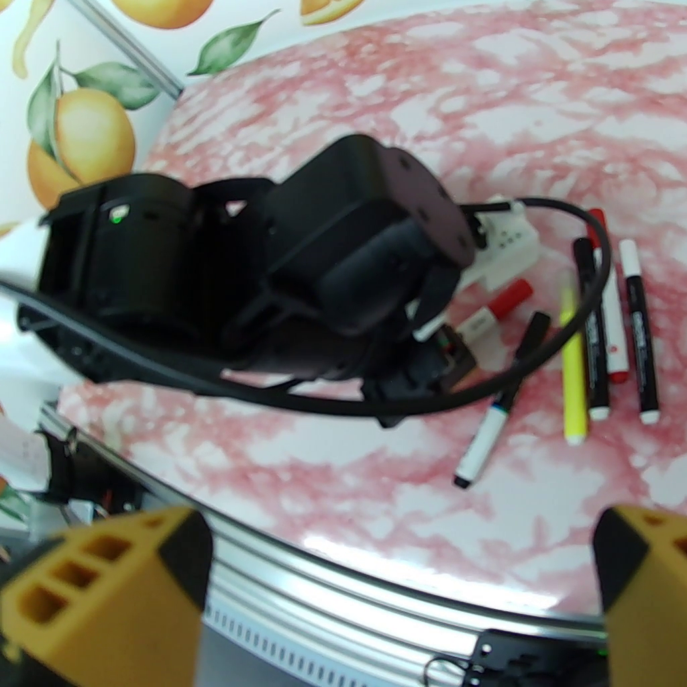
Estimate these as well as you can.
Query: To shift a digital zoom from framing the red cap at (517, 299) to framing the white cap at (630, 263), which horizontal direction must the view pan in the image, left or right?
Result: Right.
Query: To crop this photo so the white cap at (630, 263) stays in but the red cap at (517, 299) is cut off, which side should I trim from, right or left?
Result: Left.
